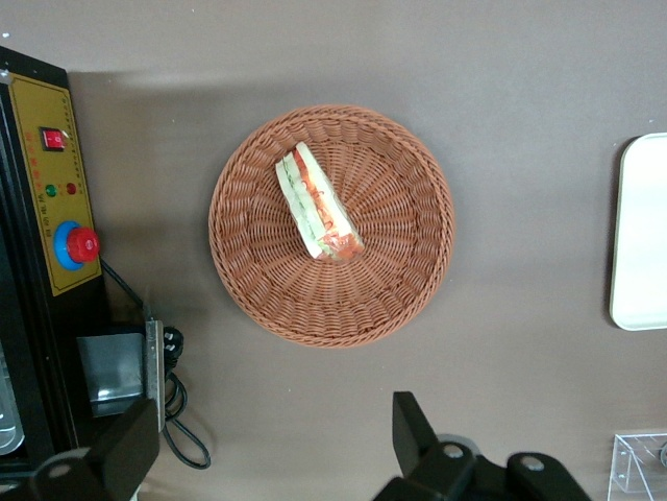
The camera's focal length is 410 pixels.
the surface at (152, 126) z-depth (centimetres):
50.7
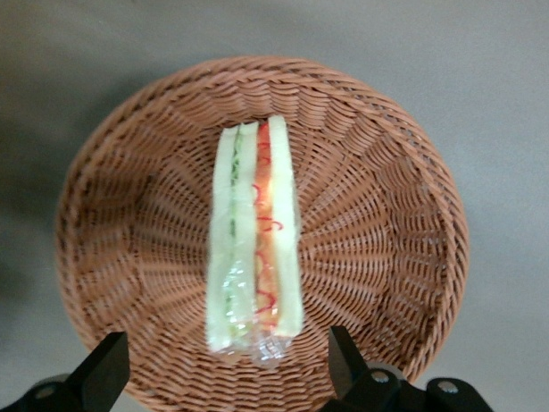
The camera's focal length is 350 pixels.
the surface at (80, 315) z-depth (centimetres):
25.6
